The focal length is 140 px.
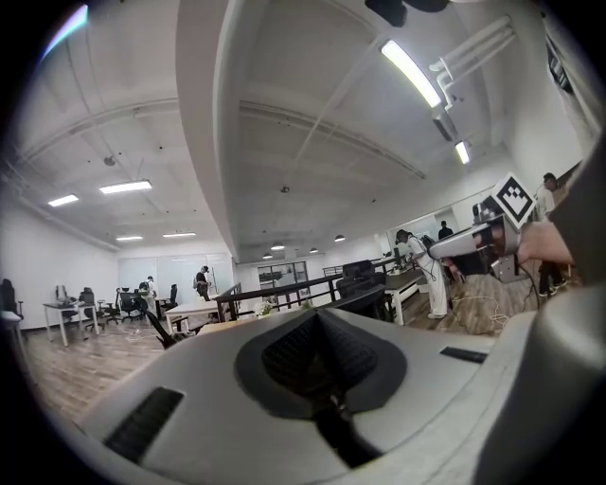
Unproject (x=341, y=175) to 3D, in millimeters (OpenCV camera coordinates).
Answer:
(881, -1718, 3578)

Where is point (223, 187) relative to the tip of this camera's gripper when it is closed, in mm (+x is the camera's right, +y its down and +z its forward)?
(-1063, -714, 1462)

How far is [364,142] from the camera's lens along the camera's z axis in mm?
2262

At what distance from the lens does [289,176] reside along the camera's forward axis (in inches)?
127.07

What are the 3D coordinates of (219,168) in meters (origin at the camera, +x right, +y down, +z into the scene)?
(-0.848, -0.683, 1.144)

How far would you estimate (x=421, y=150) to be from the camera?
2568 millimetres

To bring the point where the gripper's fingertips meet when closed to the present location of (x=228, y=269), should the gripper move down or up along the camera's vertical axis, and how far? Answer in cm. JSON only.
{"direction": "down", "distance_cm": 108.2}

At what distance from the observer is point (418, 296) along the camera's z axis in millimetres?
2770

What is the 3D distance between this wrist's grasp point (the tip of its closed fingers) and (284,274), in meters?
7.01

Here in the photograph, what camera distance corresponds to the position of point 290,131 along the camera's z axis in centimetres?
207.2

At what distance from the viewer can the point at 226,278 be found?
4.84 meters

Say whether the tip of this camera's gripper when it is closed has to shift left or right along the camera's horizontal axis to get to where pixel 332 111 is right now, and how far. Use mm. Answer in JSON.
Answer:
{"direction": "right", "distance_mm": 356}

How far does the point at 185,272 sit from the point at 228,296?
4.40 meters

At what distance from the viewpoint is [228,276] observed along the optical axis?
4.89m

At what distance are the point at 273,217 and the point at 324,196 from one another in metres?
2.04

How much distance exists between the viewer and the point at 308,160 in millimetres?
2854

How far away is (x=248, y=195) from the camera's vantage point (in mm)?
3616

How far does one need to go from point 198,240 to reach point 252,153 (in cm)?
417.0

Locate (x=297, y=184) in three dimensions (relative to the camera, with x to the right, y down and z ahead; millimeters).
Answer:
(-280, -1474, 3622)

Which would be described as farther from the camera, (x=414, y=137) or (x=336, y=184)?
(x=336, y=184)

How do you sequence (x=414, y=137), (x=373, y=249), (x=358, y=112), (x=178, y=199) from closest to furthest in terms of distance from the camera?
(x=358, y=112), (x=414, y=137), (x=178, y=199), (x=373, y=249)

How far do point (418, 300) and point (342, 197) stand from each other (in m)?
3.77

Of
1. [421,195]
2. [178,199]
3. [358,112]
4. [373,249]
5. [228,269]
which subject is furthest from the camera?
[373,249]

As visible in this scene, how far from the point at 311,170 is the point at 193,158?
2.71 metres

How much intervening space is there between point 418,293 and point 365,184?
3451 mm

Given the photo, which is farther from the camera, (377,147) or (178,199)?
(178,199)

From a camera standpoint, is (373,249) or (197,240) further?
(373,249)
